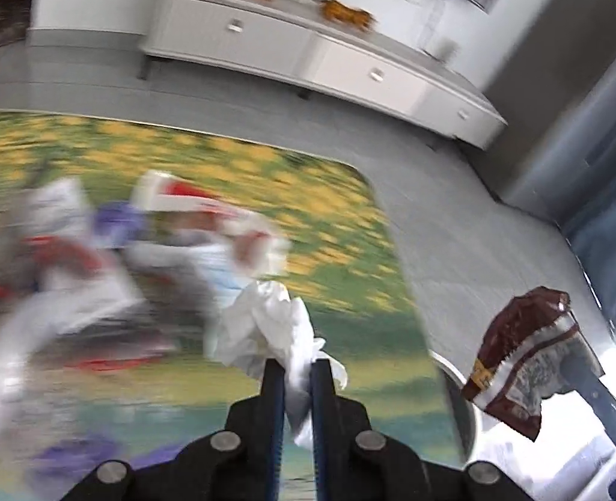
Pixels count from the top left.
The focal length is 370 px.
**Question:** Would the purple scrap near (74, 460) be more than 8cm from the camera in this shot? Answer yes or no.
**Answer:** yes

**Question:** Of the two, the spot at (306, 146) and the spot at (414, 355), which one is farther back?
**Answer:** the spot at (306, 146)

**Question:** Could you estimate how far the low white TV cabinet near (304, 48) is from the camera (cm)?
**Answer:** 131.9cm

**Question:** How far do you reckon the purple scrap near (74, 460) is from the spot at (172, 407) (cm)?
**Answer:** 7.7cm

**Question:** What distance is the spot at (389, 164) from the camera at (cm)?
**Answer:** 158.1cm

